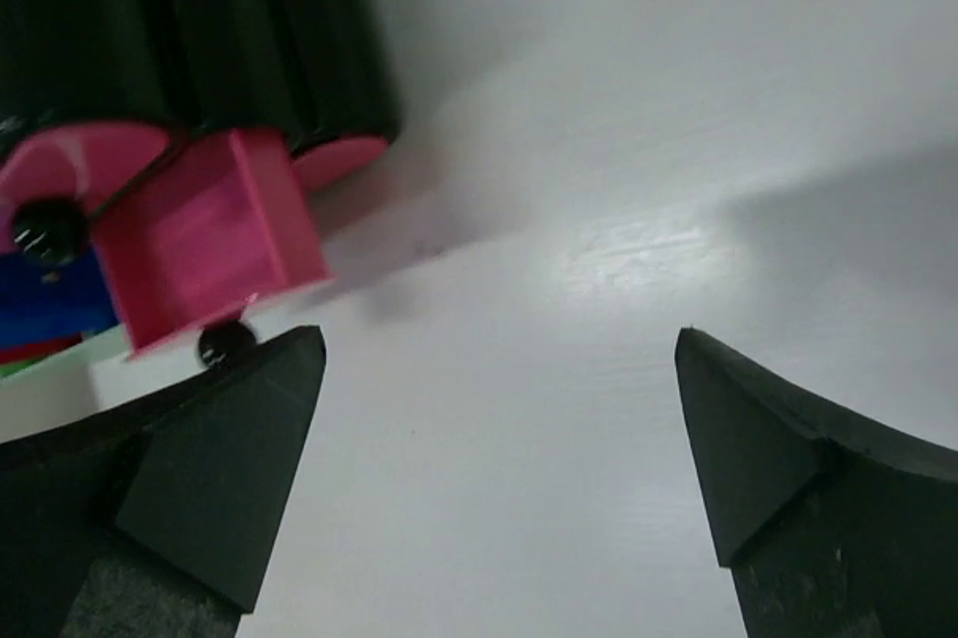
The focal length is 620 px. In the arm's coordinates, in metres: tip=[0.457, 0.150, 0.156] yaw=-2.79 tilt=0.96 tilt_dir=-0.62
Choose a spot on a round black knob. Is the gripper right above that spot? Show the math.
Round black knob: at (48, 227)
Spot straight below the gripper: (717, 277)
Offset right in the picture ~ -0.227 m
Offset up in the picture ~ 0.019 m
Picture right, in the arm's axes = (cos(yaw), sin(yaw)) = (cos(-2.79), sin(-2.79)) = (-0.939, -0.344)
Picture up, in the arm's axes = (-sin(yaw), cos(yaw)) = (0.344, -0.939)
Move = offset right * picture right + offset up * picture up = -0.227 * (-0.939, -0.344) + 0.019 * (0.344, -0.939) = (0.220, 0.060) m
Goal = tip + move = (0.457, 0.150) + (0.220, 0.060) = (0.677, 0.210) m
Length of the move = sqrt(0.220**2 + 0.060**2) = 0.228 m
Lined up (within 0.02 m)? 0.228 >= 0.02, so no
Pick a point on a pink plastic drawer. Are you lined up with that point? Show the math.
Pink plastic drawer: at (216, 236)
Spot straight below the gripper: (717, 277)
Offset right in the picture ~ -0.236 m
Offset up in the picture ~ 0.010 m
Picture right, in the arm's axes = (cos(yaw), sin(yaw)) = (cos(-2.79), sin(-2.79)) = (-0.939, -0.344)
Picture up, in the arm's axes = (-sin(yaw), cos(yaw)) = (0.344, -0.939)
Move = offset right * picture right + offset up * picture up = -0.236 * (-0.939, -0.344) + 0.010 * (0.344, -0.939) = (0.225, 0.072) m
Goal = tip + move = (0.457, 0.150) + (0.225, 0.072) = (0.682, 0.222) m
Length of the move = sqrt(0.225**2 + 0.072**2) = 0.236 m
Lined up (within 0.02 m)? 0.236 >= 0.02, so no
